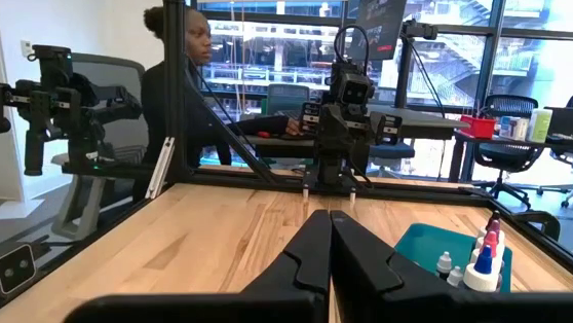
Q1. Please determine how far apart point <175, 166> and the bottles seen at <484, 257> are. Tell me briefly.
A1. Straight-line distance, point <175, 166> to the bottles seen at <484, 257>: 66 centimeters.

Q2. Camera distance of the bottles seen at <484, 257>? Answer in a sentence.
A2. In camera coordinates, the bottles seen at <484, 257> have a depth of 30 centimeters.

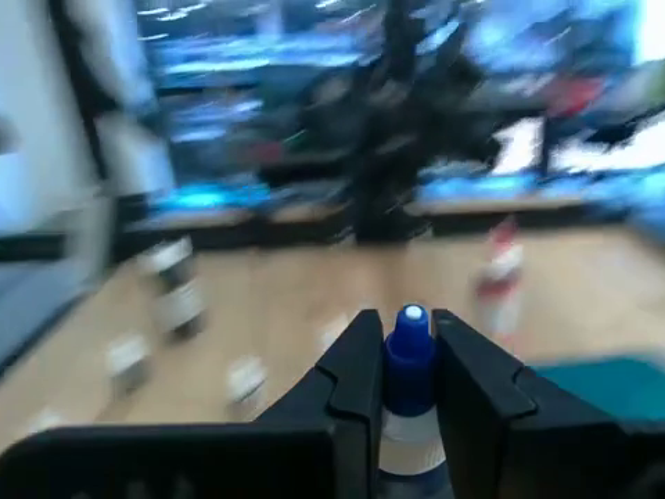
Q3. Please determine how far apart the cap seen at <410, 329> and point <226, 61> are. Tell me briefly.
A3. Straight-line distance, the cap seen at <410, 329> to point <226, 61>: 318 centimeters.

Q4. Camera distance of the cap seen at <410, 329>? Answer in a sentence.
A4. In camera coordinates, the cap seen at <410, 329> has a depth of 9 centimeters.

